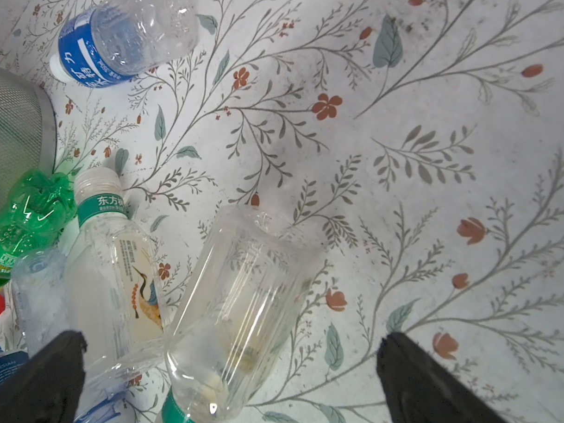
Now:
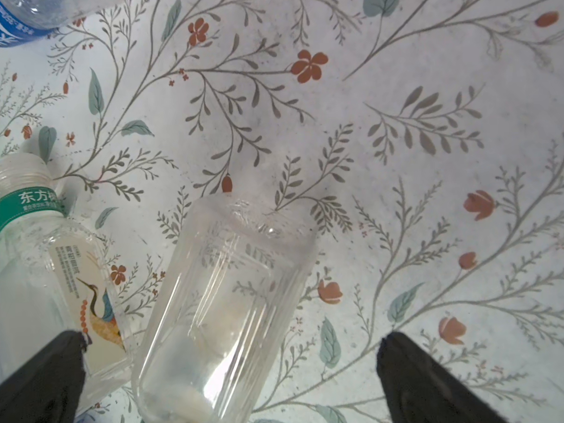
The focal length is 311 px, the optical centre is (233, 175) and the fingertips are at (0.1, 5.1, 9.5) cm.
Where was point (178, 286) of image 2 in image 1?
[202, 279]
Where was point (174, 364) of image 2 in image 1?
[201, 351]
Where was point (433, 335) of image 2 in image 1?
[428, 348]
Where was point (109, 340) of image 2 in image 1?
[151, 319]
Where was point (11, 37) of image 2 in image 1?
[104, 81]
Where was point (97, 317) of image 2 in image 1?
[144, 299]
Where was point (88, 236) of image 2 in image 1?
[144, 237]
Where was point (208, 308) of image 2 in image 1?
[232, 305]
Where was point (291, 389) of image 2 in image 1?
[298, 386]
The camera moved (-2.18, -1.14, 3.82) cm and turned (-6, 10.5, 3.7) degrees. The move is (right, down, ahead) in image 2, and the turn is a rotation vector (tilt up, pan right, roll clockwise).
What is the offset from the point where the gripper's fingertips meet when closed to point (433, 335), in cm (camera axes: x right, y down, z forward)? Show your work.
Match in image 1: (428, 348)
Lens distortion: small
Without the rotation = (428, 348) rotated by (6, -10.5, -3.7) degrees = (357, 285)
Parallax in x = 357 - 433 = -76 px
Pixels from centre = 357 - 233 = 124 px
Depth = (focal length * move right - pixels from centre * move ahead) / parallax = (311 * (-2.18) - 124 * 3.82) / (-76) = (-677.98 - 473.68) / (-76) = -1151.66 / (-76) = 15.2 cm
Right of the camera: about 9.8 cm
Down from the camera: about 7.3 cm
From the fingertips = (right, down, depth) - fingertips = (9.8, 7.3, 15.2) - (0.1, 5.1, 9.5) = (9.7, 2.2, 5.7) cm
Between the fingers? no
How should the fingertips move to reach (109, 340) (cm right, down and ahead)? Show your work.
Match in image 1: (151, 319)
Lens distortion: small
Without the rotation = (151, 319) rotated by (6, -10.5, -3.7) degrees = (100, 296)
Parallax in y = 296 - 340 = -44 px
Pixels from centre = 296 - 175 = 121 px
Depth = (focal length * move down - pixels from centre * move ahead) / parallax = (311 * (-1.14) - 121 * 3.82) / (-44) = (-354.54 - 462.22) / (-44) = -816.76 / (-44) = 18.6 cm
Right of the camera: about -7.5 cm
Down from the camera: about 9.3 cm
From the fingertips = (right, down, depth) - fingertips = (-7.5, 9.3, 18.6) - (0.1, 5.1, 9.5) = (-7.6, 4.2, 9.1) cm
Between the fingers? no
